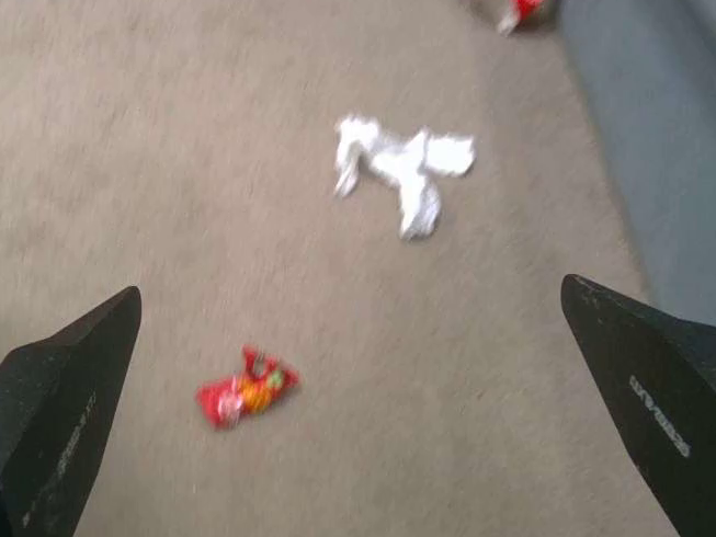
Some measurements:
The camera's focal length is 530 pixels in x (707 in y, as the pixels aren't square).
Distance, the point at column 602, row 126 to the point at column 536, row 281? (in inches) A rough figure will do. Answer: 8 inches
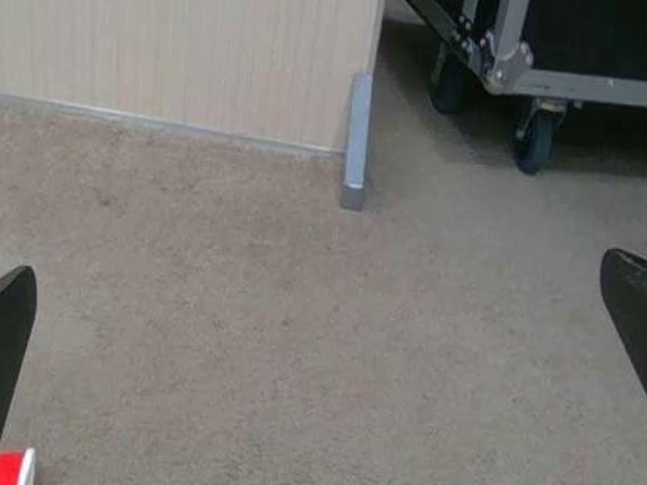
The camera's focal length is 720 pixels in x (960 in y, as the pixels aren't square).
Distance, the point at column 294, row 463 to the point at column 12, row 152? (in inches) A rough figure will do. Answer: 22 inches
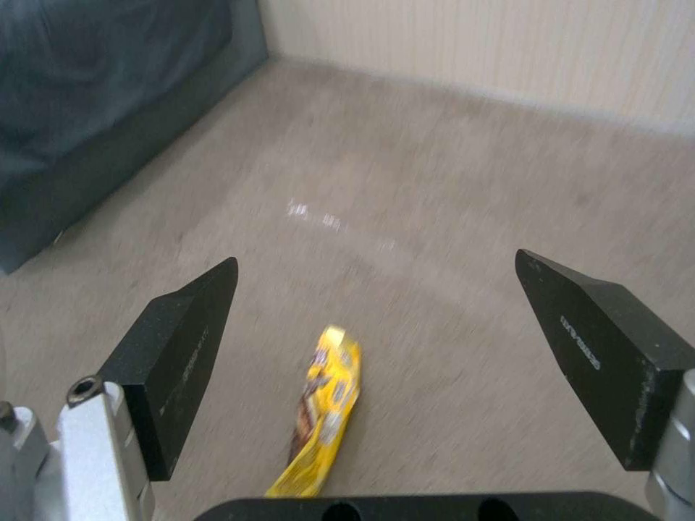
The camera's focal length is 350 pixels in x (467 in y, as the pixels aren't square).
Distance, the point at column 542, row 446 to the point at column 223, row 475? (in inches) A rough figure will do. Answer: 14 inches
